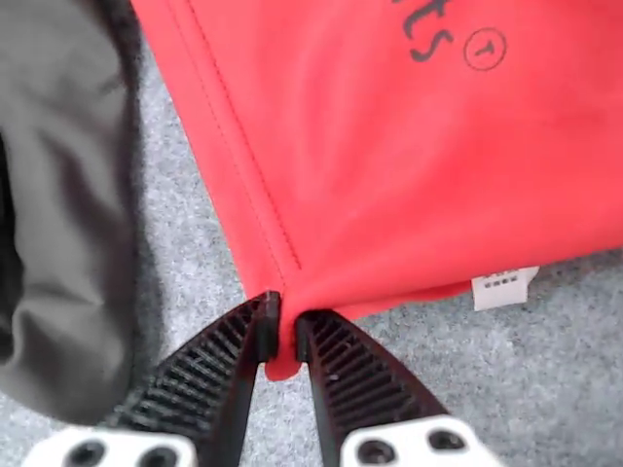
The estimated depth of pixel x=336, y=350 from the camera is 10 cm.
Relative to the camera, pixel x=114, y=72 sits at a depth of 15 cm.
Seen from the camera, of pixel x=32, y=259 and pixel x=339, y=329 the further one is pixel x=32, y=259.
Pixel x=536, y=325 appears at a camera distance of 14 cm.
